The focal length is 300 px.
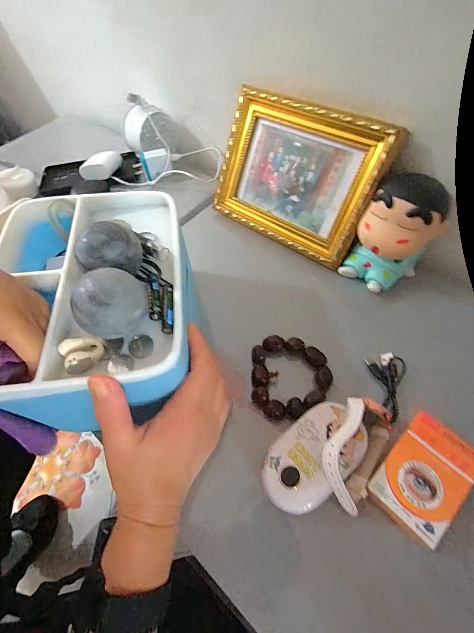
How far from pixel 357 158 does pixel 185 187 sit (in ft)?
0.933

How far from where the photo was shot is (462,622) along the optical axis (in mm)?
277

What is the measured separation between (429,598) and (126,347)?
38.9 cm

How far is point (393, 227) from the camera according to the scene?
0.308m

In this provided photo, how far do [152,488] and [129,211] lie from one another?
0.257m

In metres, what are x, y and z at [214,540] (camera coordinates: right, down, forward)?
(-0.032, 0.326, 0.440)

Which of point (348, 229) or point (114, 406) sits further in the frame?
point (348, 229)

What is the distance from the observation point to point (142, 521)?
218 millimetres

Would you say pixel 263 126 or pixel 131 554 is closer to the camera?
pixel 131 554

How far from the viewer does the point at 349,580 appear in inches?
13.85

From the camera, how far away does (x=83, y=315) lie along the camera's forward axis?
198mm

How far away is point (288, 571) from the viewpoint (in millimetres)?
388

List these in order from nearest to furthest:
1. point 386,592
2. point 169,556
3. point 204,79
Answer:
point 169,556 → point 386,592 → point 204,79

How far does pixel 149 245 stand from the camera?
0.266 meters

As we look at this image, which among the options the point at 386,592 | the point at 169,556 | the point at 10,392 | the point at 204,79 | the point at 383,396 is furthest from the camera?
the point at 204,79

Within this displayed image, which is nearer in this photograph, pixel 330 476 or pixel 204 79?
pixel 330 476

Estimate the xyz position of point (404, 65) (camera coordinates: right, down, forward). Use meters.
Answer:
(0.154, -0.230, 0.277)

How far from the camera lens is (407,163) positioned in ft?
1.037

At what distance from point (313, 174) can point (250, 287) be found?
156 millimetres

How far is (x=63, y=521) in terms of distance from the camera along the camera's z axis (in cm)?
62.2

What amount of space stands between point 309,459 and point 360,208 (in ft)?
0.877

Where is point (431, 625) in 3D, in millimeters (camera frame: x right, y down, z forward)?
(185, 294, 287)

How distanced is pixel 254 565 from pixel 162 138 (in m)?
0.648
